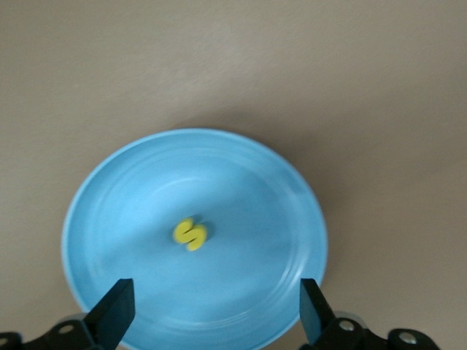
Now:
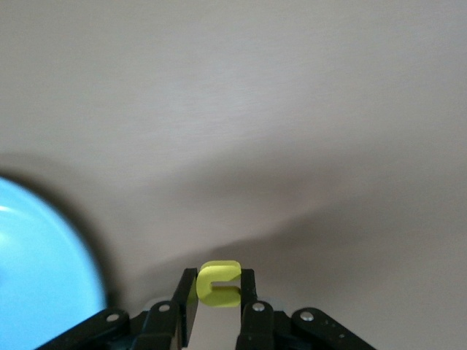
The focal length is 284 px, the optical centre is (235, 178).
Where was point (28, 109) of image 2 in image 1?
[229, 68]
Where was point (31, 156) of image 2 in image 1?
[233, 114]
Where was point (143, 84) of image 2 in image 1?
[340, 33]
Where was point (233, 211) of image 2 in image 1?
[416, 144]
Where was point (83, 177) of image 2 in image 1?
[284, 129]
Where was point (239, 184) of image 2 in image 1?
[422, 119]
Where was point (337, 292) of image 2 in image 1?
out of view
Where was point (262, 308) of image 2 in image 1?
on the gripper
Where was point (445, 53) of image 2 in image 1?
out of view
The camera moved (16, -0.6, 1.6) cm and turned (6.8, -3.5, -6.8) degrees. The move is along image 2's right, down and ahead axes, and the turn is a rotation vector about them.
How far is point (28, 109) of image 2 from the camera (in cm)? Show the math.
Same point in image 1: (229, 68)
Lens distortion: small
Corrected for the turn = (229, 68) rotated by (-6.8, 3.5, 6.8) degrees = (257, 106)
Parallax in x = 257 − 28 = 229 px
Pixels from centre = 257 − 235 = 22 px
Depth = (focal length × move right − pixels from centre × move ahead) / parallax = (284 × 16 − 22 × 1.6) / 229 = (4544 − 35.2) / 229 = 4508.8 / 229 = 19.7 cm
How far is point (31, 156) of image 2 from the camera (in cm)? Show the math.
Same point in image 1: (233, 114)
Lens distortion: small
Corrected for the turn = (233, 114) rotated by (-6.8, 3.5, 6.8) degrees = (256, 150)
Parallax in x = 256 − 31 = 225 px
Pixels from centre = 256 − 235 = 21 px
Depth = (focal length × move right − pixels from centre × move ahead) / parallax = (284 × 16 − 21 × 1.6) / 225 = (4544 − 33.6) / 225 = 4510.4 / 225 = 20.0 cm
